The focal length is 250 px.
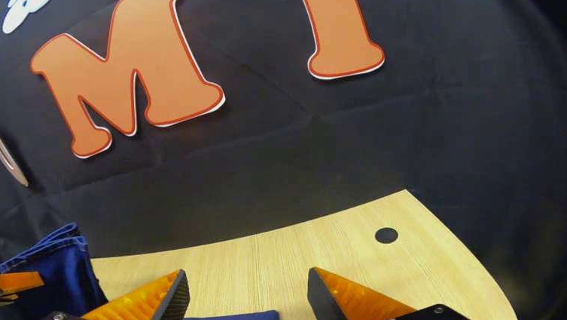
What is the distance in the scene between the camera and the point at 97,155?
0.391 metres

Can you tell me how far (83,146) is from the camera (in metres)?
0.371

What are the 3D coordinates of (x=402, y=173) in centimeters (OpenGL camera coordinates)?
(32.2, -3.5, -59.0)

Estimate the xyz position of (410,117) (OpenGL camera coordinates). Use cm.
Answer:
(29.2, 11.0, -48.7)

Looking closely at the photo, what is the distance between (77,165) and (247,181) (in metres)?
0.396

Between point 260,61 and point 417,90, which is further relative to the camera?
point 417,90

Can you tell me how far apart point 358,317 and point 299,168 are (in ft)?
1.404

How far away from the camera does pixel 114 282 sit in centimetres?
47.4

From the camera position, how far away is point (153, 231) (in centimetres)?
53.8

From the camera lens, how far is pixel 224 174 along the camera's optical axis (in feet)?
1.568

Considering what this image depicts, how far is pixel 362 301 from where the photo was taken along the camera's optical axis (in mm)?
98

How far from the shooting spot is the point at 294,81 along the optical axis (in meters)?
0.400

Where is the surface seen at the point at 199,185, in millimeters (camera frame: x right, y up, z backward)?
(-175, -60, -482)

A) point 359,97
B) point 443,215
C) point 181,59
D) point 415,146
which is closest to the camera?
point 181,59

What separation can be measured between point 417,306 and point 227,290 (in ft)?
1.289

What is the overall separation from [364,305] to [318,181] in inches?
17.61

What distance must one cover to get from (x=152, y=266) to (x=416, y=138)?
793 millimetres

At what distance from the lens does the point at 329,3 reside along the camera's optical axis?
1.081ft

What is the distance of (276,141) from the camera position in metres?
0.458

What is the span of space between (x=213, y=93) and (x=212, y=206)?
11.44 inches

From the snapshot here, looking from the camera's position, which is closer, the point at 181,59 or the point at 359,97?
the point at 181,59

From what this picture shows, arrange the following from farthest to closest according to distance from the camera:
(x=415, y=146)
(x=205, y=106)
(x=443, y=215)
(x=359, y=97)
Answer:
1. (x=443, y=215)
2. (x=415, y=146)
3. (x=359, y=97)
4. (x=205, y=106)

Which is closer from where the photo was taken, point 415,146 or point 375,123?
point 375,123
